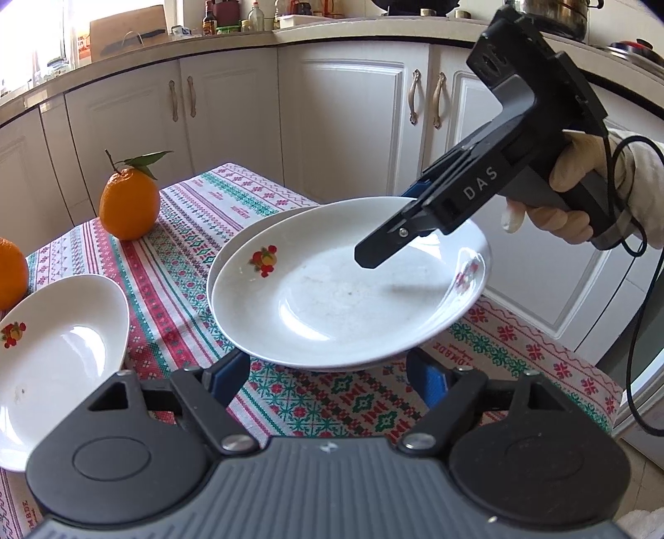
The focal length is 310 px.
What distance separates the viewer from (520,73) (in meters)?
0.118

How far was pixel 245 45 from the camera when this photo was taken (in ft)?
2.560

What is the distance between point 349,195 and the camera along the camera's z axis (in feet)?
3.297

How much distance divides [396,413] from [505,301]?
71.6 cm

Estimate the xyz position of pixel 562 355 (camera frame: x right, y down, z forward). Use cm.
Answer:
(18.3, 6.0, 18.6)

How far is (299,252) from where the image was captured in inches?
8.65

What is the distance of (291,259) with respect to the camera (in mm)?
215

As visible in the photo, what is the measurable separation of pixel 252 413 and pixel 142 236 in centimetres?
26.2

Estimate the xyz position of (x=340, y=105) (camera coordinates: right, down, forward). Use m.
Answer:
(0.035, -0.525, 0.831)

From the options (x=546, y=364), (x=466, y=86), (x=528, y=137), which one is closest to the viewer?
(x=528, y=137)

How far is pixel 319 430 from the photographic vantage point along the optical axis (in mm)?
158

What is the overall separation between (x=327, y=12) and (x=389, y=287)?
4.884ft

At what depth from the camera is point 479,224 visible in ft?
2.281

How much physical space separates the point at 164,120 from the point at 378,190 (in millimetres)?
717

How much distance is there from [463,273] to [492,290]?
0.688m

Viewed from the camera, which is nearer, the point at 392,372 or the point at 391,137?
the point at 392,372

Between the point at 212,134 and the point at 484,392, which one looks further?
the point at 212,134

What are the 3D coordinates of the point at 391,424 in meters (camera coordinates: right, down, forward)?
(0.035, 0.082, 0.159)

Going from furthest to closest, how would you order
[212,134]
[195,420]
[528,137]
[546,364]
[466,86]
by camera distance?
[212,134] → [466,86] → [546,364] → [528,137] → [195,420]

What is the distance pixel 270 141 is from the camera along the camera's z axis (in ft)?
3.617

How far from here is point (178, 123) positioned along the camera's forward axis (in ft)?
2.700

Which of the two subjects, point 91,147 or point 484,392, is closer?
point 484,392

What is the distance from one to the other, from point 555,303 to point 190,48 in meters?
1.238
